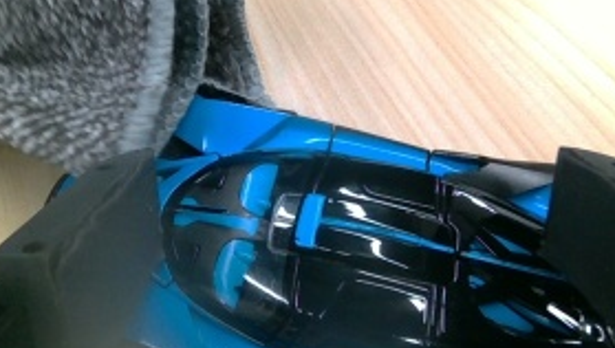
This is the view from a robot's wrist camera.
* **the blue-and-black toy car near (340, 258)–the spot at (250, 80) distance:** 2.6 inches
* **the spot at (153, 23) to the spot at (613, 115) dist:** 5.8 inches
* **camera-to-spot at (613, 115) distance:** 6.2 inches
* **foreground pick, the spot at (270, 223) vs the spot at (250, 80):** the spot at (270, 223)
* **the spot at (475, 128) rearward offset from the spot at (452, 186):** 2.2 inches
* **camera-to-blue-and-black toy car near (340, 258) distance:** 3.3 inches
